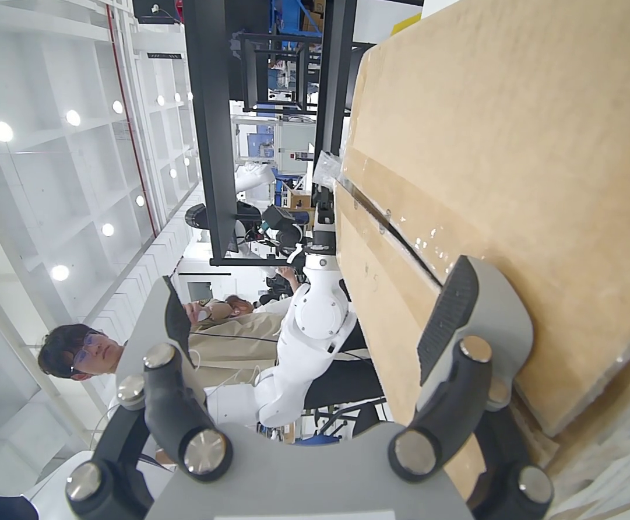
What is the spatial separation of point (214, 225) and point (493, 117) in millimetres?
764

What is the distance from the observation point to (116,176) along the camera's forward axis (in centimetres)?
452.1

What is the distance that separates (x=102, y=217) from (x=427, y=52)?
5.376 metres

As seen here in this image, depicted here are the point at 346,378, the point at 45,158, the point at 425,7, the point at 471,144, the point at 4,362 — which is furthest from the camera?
the point at 45,158

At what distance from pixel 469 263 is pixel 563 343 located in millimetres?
33

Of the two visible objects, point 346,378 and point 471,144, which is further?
point 346,378

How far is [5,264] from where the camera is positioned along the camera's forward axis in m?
2.474

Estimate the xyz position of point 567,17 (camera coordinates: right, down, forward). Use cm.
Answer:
(7.3, -7.0, 6.9)

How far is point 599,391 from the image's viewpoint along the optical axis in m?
0.066

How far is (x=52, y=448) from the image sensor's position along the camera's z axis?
2.963 meters

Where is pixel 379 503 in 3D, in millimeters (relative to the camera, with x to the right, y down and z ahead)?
(11, 44, 51)

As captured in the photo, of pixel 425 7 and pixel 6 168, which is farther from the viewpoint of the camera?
pixel 6 168

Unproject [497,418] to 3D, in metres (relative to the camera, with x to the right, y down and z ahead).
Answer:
(0.049, 0.044, 0.075)

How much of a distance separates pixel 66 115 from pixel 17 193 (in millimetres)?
1305

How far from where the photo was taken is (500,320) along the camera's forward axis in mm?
77

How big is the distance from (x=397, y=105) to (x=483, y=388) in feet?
0.579

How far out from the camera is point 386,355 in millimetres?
206

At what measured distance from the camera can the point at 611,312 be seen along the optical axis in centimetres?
6.4

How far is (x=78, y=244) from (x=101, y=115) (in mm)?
2029

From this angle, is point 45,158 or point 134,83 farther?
point 134,83

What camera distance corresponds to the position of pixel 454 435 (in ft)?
0.206

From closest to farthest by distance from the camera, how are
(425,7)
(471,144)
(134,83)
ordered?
(471,144) < (425,7) < (134,83)

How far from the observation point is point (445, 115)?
0.418 feet
